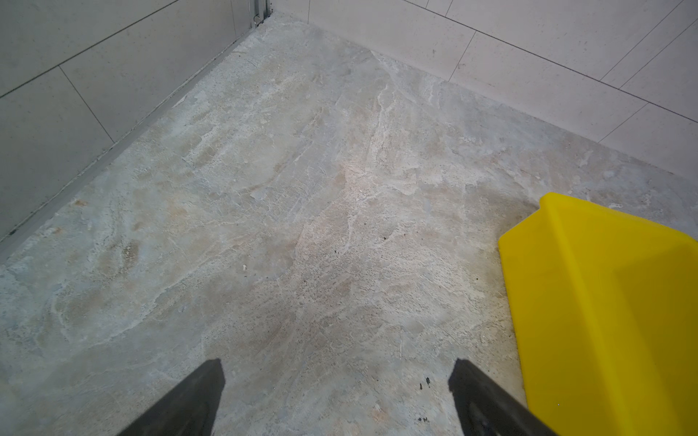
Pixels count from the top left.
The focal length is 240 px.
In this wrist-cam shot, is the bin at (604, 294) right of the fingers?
yes
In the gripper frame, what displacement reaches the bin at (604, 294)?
right: 302 mm, down: 102 mm and forward: 150 mm
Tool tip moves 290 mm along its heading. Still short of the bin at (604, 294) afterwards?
no
